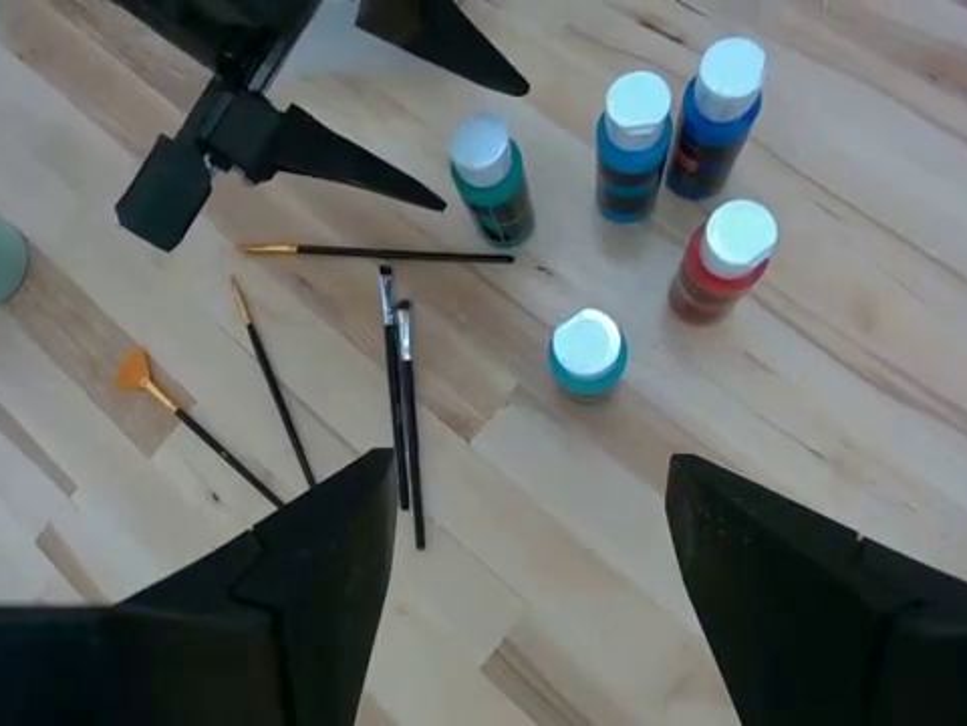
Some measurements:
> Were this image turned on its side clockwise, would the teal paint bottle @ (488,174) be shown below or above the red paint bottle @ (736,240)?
above
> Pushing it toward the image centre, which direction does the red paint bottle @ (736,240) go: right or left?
left
